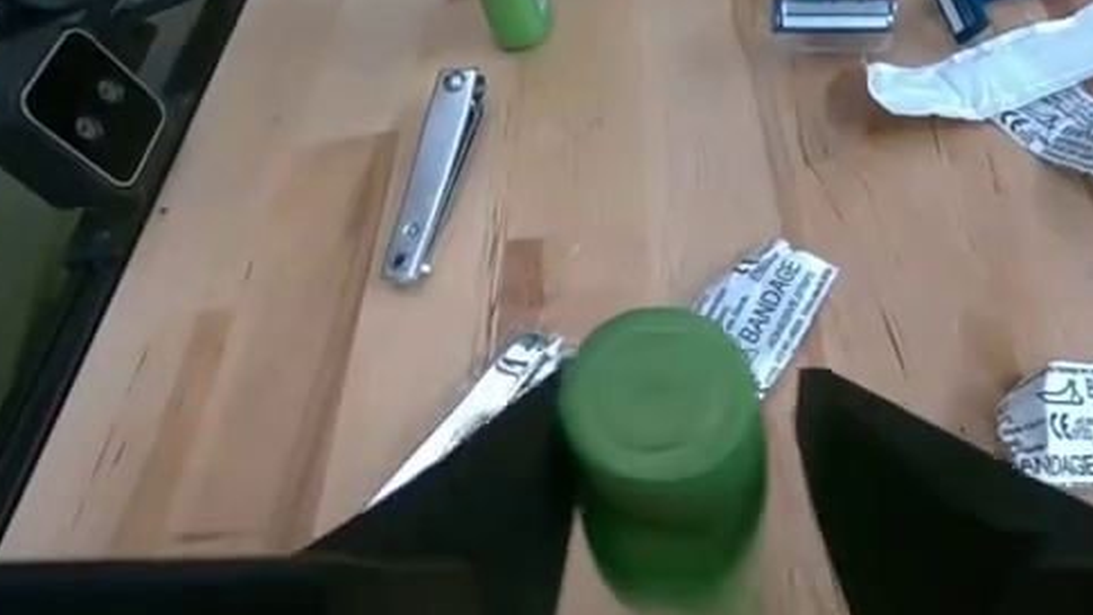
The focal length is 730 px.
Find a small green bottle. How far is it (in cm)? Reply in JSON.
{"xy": [656, 384], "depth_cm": 7.7}
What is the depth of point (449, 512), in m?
0.064
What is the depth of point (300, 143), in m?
0.269
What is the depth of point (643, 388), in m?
0.077
